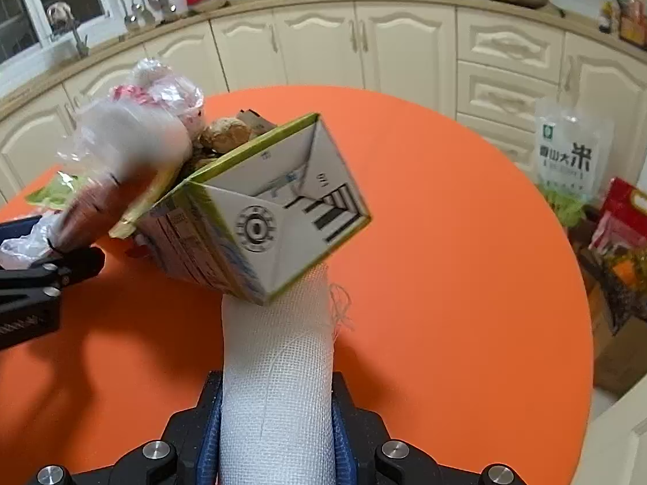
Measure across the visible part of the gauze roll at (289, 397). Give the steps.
True size ≈ 3.1 cm
Edge pixels: (222, 399), (330, 396)
Apparent size = √((330 - 222)² + (399 - 396)²) = 108 px
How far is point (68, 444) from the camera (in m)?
0.137
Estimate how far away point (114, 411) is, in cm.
14.5
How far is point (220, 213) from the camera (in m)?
0.083
